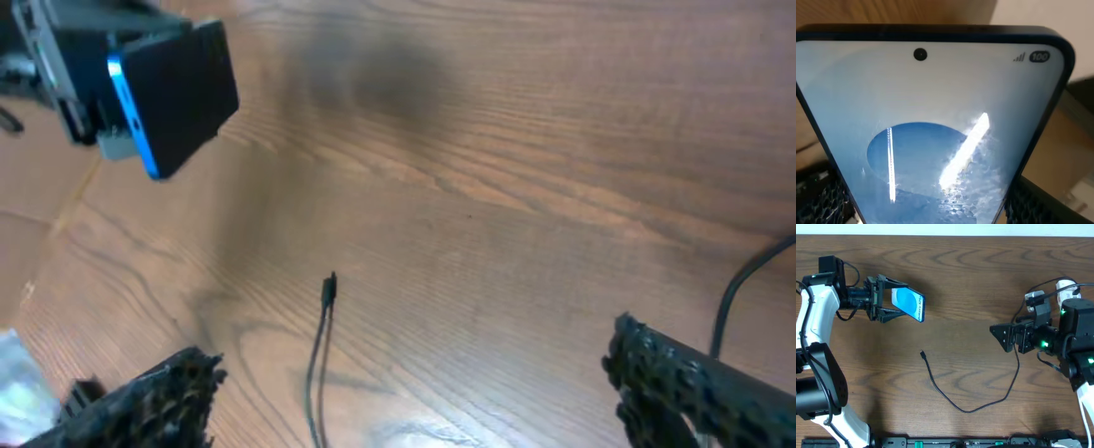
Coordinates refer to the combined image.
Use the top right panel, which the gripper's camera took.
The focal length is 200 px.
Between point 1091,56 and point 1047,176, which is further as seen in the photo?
point 1047,176

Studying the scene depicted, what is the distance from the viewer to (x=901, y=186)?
82 mm

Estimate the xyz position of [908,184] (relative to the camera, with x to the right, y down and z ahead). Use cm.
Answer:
(-1.5, 3.0, 8.2)

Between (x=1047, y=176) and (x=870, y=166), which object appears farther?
(x=1047, y=176)

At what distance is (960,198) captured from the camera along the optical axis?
87 millimetres

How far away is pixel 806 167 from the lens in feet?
1.586

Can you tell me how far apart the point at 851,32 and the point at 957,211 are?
8.4 cm

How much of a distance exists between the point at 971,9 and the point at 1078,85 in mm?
526

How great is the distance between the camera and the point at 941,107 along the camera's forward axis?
0.062m

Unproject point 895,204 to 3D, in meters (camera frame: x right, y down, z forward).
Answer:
(-0.023, 0.042, 0.090)

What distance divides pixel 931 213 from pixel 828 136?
0.059m

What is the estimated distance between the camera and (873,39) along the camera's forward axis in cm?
4.9

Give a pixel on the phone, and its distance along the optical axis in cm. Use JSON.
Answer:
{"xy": [932, 124], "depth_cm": 6.5}

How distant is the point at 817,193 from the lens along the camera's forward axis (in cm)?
6.7

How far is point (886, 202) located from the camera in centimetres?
8.8

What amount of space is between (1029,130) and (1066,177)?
106.1 cm

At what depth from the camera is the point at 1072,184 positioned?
94.5cm

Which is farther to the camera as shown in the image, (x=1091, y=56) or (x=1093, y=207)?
(x=1093, y=207)
